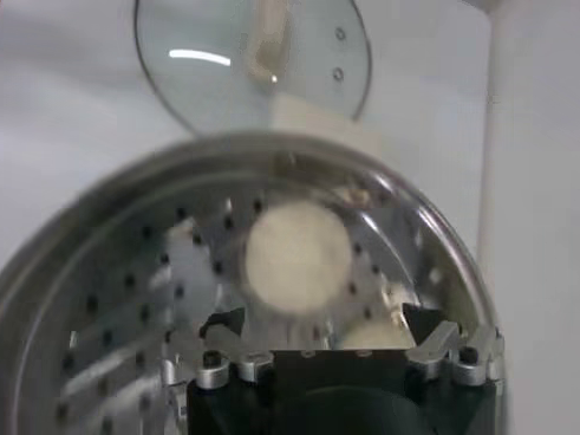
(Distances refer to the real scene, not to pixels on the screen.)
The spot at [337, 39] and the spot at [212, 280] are 37 centimeters apart.
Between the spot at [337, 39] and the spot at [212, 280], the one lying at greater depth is the spot at [337, 39].
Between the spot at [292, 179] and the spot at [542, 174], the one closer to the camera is the spot at [292, 179].
